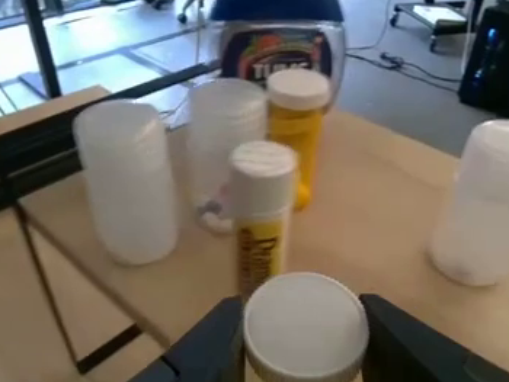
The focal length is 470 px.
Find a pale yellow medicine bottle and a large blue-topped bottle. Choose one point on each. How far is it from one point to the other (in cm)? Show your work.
Pale yellow medicine bottle: pixel (304, 326), depth ≈ 9.5 cm
Large blue-topped bottle: pixel (275, 9), depth ≈ 23.0 cm
Difference across the image ≈ 12.9 cm
Depth difference = 23.0 − 9.5 = 13.5 cm
Total distance = √(difference across the image² + depth difference²) = √(12.9² + 13.5²) = 18.7 cm
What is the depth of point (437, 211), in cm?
23.6
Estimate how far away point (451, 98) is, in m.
2.608
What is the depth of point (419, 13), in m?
3.311
